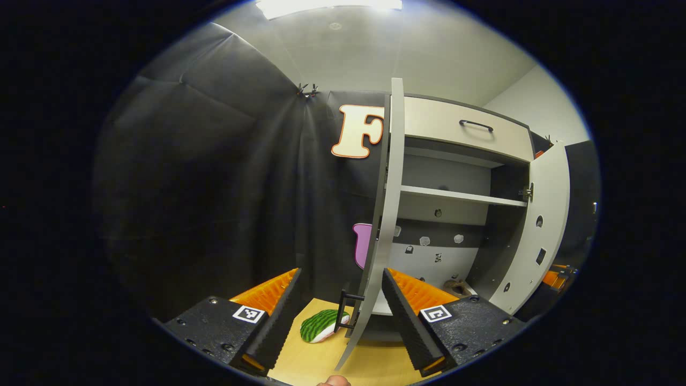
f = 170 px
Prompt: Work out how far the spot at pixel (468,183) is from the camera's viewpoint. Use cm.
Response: 69.6 cm from the camera.

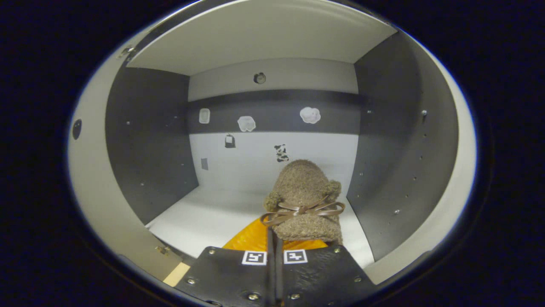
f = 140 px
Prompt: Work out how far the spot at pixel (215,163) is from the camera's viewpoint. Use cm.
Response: 38.7 cm from the camera.

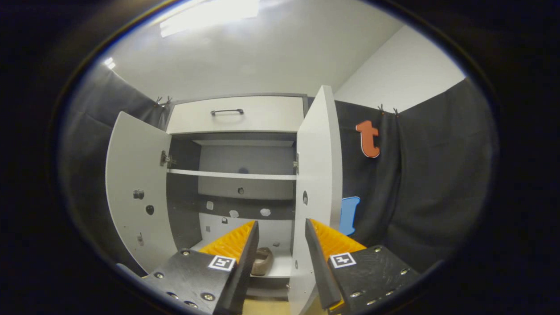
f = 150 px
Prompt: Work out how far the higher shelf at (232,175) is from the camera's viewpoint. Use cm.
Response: 41.9 cm from the camera.

